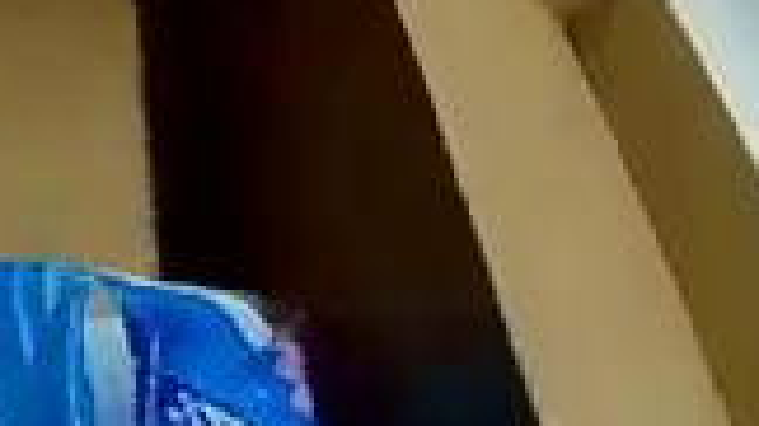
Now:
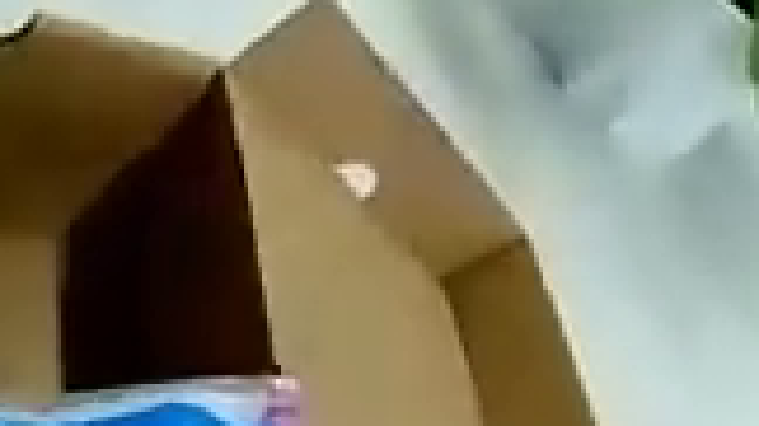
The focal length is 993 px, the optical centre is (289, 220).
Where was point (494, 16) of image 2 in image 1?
out of view
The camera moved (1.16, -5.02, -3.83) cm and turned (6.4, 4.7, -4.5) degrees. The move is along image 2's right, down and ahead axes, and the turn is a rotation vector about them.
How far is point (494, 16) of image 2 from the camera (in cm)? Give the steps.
Match in image 1: out of view, so can't triangulate
Depth ≈ 67.6 cm
